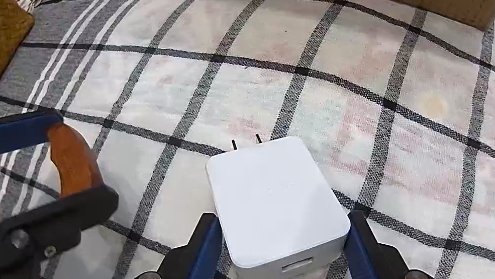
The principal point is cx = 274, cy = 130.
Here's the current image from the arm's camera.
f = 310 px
Find the white charger in the camera frame (x right, y down, z forward) and report its coordinates in metres. Answer: (0.002, 0.030, 0.105)
